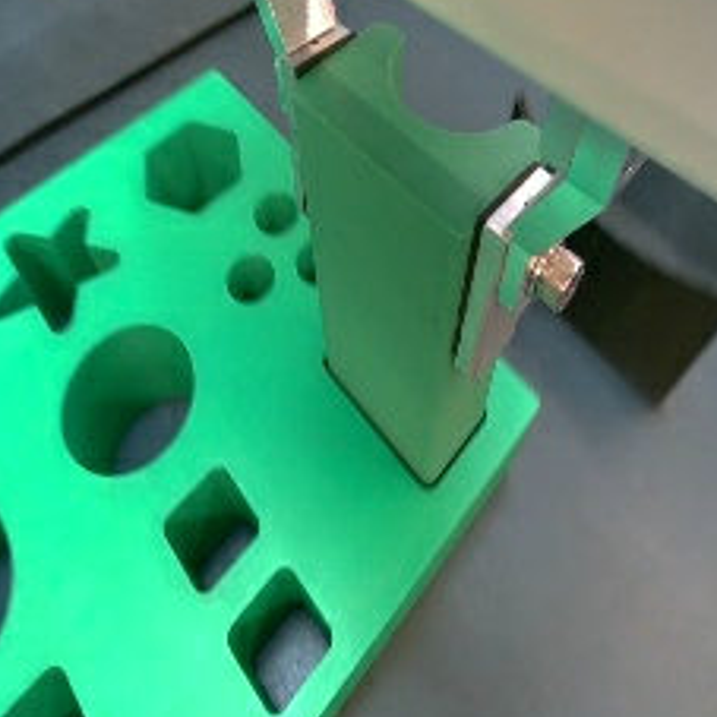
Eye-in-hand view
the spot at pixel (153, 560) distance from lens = 17.6 centimeters
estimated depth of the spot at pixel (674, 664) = 20.8 centimeters
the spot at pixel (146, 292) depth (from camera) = 22.5 centimeters
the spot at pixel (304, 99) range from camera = 12.8 centimeters
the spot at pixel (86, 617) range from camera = 16.8 centimeters
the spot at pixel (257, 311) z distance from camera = 22.1 centimeters
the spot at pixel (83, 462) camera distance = 20.6 centimeters
